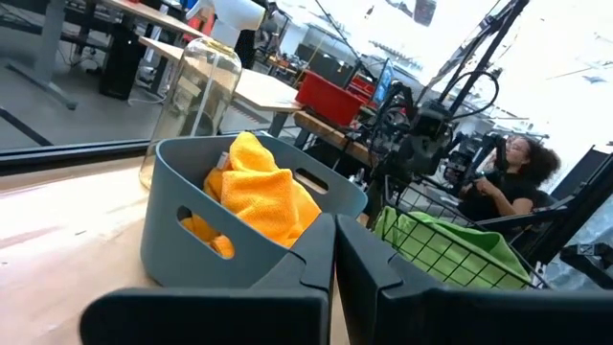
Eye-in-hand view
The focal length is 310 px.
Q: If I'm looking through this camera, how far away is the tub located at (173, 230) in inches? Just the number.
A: 10.3
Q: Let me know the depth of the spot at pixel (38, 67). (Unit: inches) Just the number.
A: 100.8
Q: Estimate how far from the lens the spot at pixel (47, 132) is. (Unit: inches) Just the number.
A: 80.7
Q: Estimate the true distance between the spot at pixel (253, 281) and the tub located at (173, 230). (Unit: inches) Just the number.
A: 3.3
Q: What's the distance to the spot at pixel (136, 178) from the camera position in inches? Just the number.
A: 17.1
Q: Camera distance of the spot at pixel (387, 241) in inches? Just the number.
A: 20.2
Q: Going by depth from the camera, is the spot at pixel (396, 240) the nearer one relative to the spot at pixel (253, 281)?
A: No
